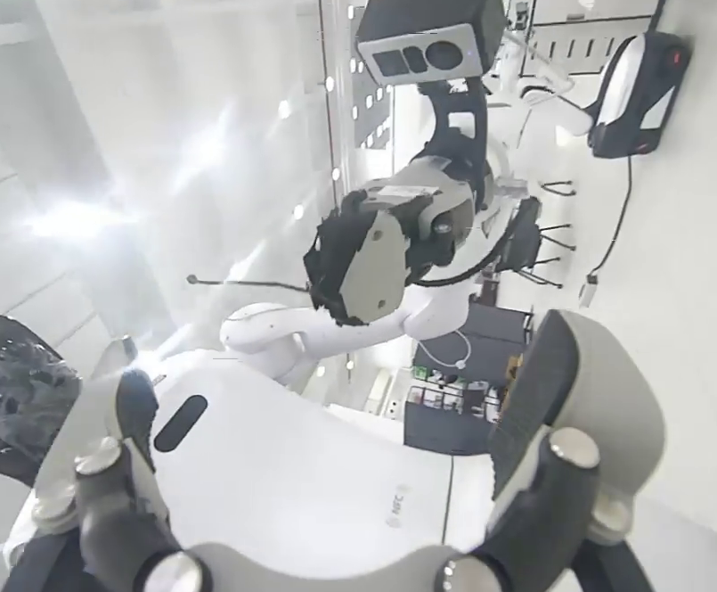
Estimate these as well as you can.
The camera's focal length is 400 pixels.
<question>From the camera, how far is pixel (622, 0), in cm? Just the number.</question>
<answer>295</answer>
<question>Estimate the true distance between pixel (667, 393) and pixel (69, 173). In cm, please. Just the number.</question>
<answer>507</answer>
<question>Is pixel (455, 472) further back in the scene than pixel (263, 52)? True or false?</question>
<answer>false</answer>
